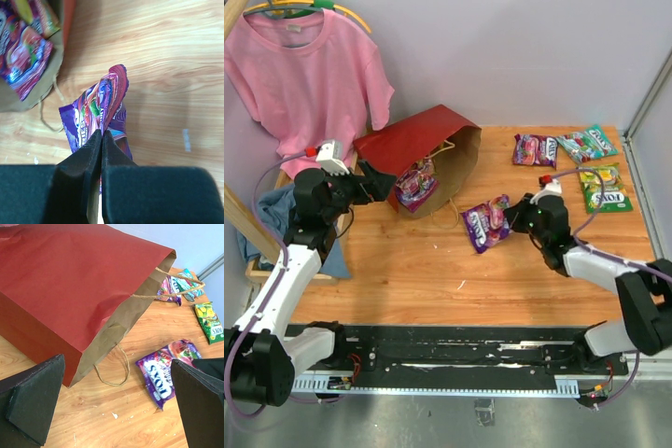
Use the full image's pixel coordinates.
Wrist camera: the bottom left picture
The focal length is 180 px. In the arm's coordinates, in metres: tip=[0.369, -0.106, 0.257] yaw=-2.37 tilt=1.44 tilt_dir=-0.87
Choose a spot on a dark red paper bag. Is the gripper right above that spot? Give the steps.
Dark red paper bag: at (54, 284)
Where the gripper would land: (55, 407)
Offset right in the picture ≈ -0.061 m
Offset up in the picture ≈ 0.135 m
Picture right, in the arm's axes = (cos(yaw), sin(yaw)) = (cos(-2.37), sin(-2.37)) = (-0.717, -0.697)
Picture up, in the arm's axes = (-sin(yaw), cos(yaw)) = (0.697, -0.717)
Move = offset right × picture right + offset up × picture up = -0.061 × (-0.717, -0.697) + 0.135 × (0.697, -0.717) = (0.138, -0.054) m
Target = tip + move = (0.369, -0.106) + (0.138, -0.054) = (0.507, -0.160) m
Distance to move = √(0.138² + (-0.054)²) = 0.148 m
Lined up (within 0.02 m)? 0.148 ≥ 0.02, so no
